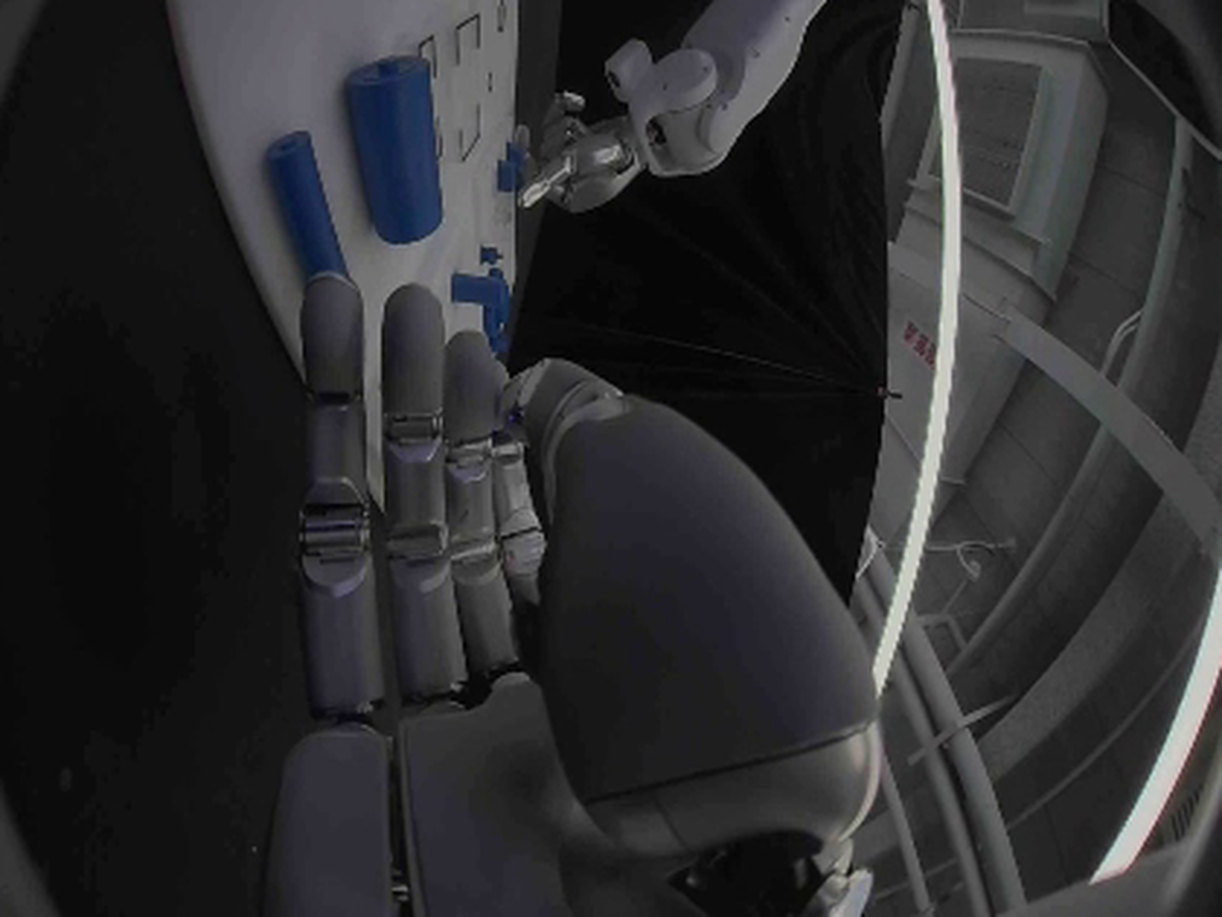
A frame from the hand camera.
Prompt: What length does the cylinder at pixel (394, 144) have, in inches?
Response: Somewhere around 2.4 inches.

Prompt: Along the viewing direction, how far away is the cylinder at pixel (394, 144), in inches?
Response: 4.9 inches or so.

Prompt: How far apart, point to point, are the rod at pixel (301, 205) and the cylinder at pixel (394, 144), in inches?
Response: Around 2.1 inches.

